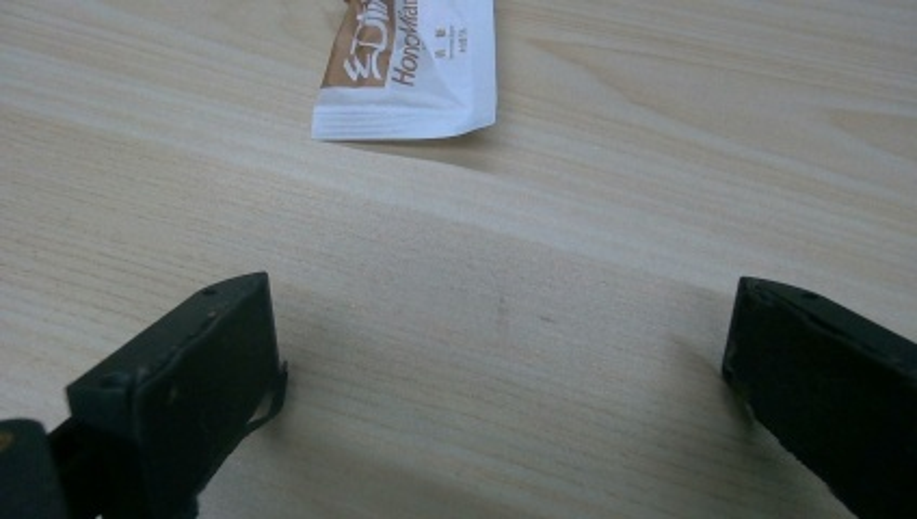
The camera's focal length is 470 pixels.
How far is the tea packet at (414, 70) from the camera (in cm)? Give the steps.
Physical size ≈ 4.6 cm
Edges: (327, 70), (494, 70)
Apparent size = 494 - 327 = 167 px
Depth = focal length · physical size / apparent size = 470 · 4.6 / 167 = 12.9 cm
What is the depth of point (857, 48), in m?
0.147
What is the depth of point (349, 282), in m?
0.111
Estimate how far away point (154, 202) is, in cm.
12.0
